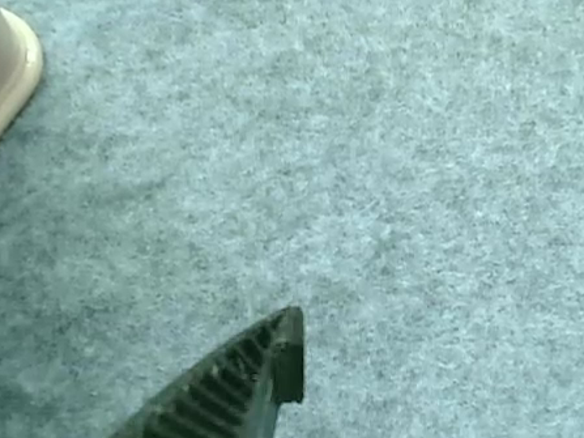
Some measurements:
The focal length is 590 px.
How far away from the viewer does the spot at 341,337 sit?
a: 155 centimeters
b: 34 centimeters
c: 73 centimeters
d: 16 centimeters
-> d
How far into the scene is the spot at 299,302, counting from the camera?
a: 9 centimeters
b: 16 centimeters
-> b
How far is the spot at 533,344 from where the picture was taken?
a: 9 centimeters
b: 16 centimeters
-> b
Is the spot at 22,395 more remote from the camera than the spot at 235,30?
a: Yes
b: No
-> b
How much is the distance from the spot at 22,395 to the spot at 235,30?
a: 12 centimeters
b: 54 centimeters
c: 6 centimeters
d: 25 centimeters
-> a
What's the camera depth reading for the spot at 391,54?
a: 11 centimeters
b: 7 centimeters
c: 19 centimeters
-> c
